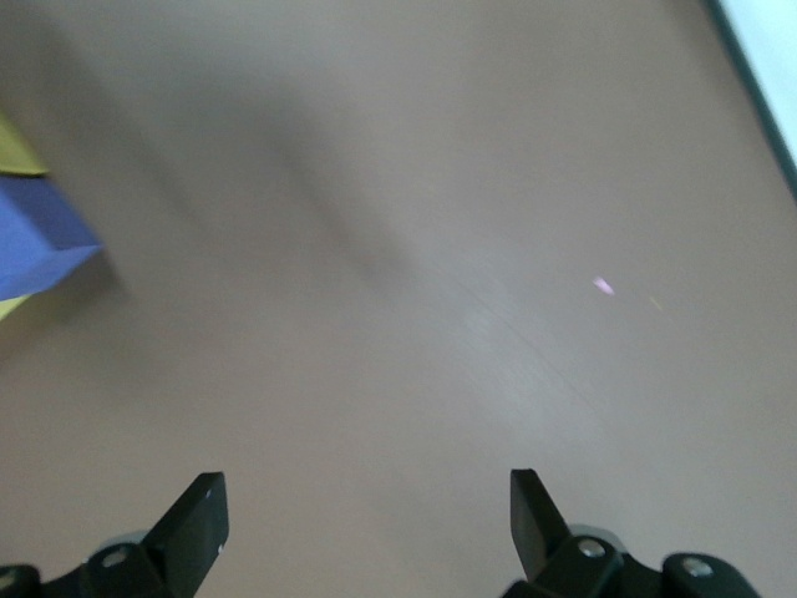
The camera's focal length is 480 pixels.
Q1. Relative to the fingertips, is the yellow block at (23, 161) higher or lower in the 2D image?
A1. higher

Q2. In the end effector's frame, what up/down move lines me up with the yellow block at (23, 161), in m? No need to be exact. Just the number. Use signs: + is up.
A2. +0.14

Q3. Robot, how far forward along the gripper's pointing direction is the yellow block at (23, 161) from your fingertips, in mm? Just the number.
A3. 198

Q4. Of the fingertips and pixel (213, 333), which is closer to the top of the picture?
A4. pixel (213, 333)

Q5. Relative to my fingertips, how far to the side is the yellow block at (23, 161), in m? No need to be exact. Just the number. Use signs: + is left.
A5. +0.26

